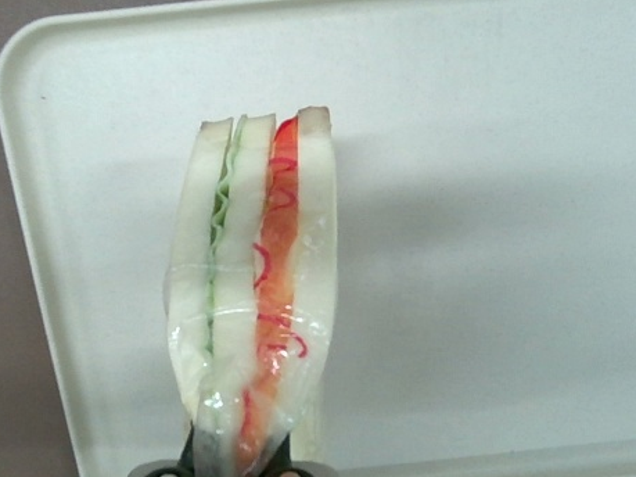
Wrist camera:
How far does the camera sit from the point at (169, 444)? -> 28.7 cm
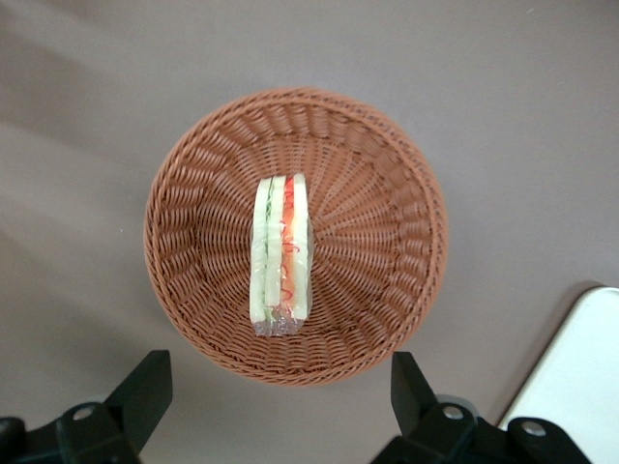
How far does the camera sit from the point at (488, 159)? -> 40.1 cm
